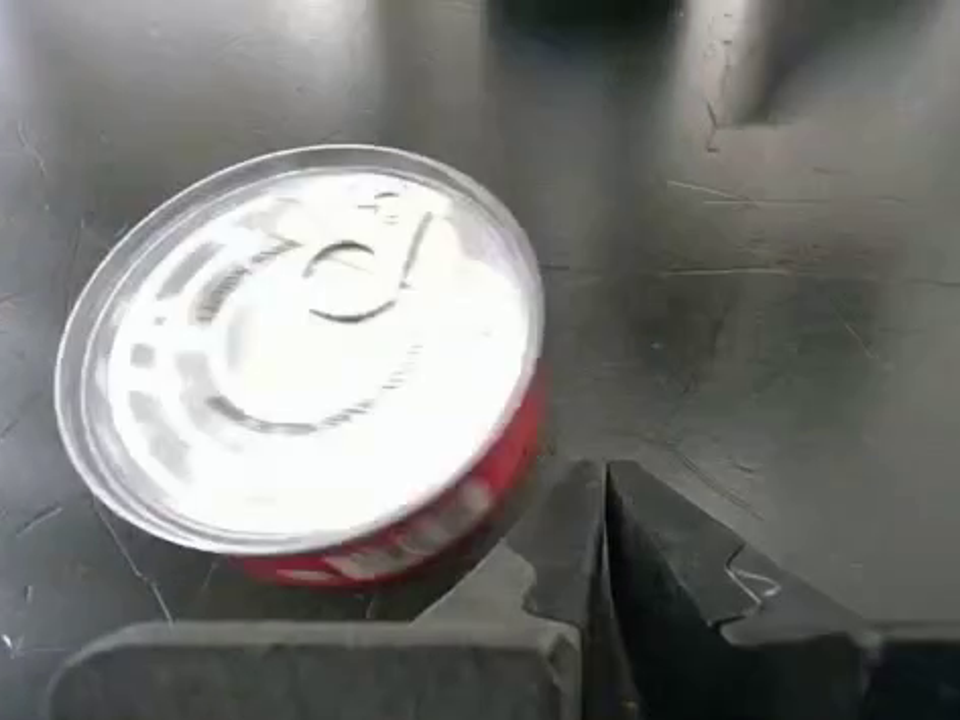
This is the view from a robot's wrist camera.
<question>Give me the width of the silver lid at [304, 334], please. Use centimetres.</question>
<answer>It's about 8.2cm across.</answer>
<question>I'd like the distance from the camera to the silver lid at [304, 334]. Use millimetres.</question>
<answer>Around 115mm.</answer>
